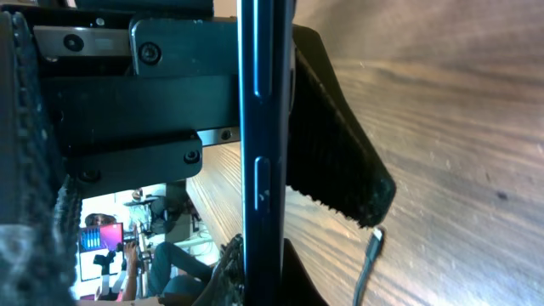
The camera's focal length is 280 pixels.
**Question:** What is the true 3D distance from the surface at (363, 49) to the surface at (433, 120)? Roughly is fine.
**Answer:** Around 9 centimetres, point to point.

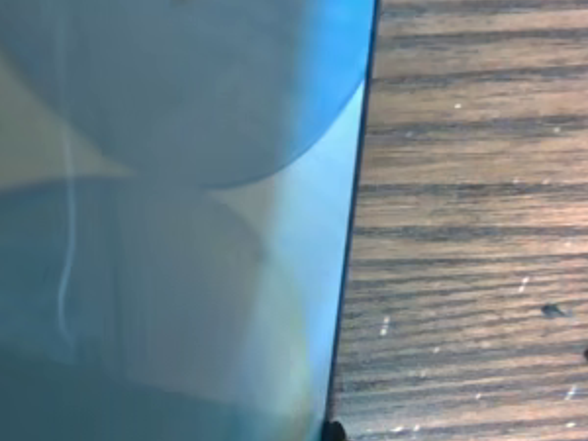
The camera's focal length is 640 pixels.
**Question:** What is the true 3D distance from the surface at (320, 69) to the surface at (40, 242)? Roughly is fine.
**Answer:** Around 4 centimetres, point to point.

